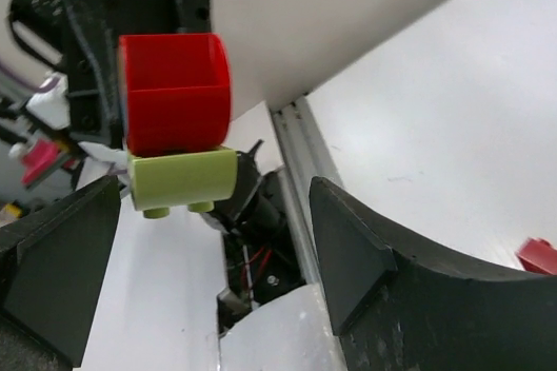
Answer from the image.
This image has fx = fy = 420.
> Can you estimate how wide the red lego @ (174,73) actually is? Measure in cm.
3.2 cm
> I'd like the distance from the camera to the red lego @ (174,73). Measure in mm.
126 mm
